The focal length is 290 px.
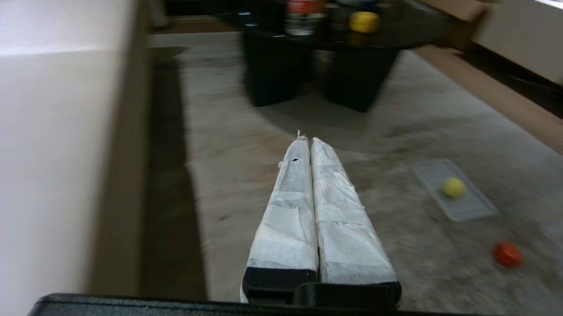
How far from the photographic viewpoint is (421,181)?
1.046 m

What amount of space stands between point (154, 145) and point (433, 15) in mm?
1166

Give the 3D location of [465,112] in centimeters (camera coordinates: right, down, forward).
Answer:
(92.1, -25.1, 141.5)

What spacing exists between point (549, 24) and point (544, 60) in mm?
177

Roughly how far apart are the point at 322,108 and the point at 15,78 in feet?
3.486

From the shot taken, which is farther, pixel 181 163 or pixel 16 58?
pixel 181 163

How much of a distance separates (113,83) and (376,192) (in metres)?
0.837

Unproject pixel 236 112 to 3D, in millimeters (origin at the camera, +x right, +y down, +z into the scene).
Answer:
(-201, -222, 1266)

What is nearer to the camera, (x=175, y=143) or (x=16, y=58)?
(x=16, y=58)

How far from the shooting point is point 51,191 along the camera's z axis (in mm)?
373

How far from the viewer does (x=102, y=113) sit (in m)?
0.514

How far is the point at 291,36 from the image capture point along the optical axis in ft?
2.695

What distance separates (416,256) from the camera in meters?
0.828

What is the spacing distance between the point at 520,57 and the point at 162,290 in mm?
2117

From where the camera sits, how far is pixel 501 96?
156.3 cm

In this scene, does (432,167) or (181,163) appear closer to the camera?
(181,163)

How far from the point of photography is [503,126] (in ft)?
4.435

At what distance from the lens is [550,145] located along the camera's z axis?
50.33 inches

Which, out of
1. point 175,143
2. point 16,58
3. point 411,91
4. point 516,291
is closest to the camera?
point 16,58

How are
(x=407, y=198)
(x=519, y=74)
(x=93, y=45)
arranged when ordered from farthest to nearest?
(x=519, y=74), (x=407, y=198), (x=93, y=45)

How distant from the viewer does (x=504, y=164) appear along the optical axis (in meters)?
1.150

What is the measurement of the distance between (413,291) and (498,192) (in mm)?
572

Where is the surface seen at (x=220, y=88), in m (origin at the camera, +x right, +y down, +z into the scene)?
(-0.302, -0.365, 1.399)
